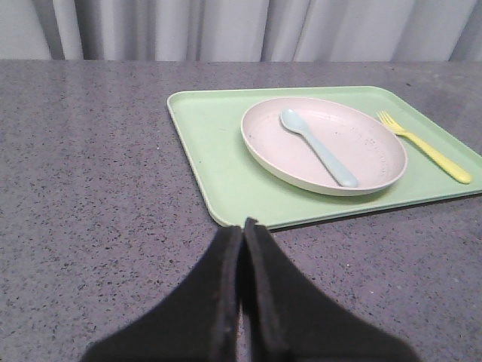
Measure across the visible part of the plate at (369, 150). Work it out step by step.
True size ≈ 19.1 cm
Edges: (241, 123), (404, 170)
Size in pixels = √((404 − 241)² + (170 − 123)²) = 170 px
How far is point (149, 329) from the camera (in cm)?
6.4
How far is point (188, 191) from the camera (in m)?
0.373
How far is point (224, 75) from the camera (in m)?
0.618
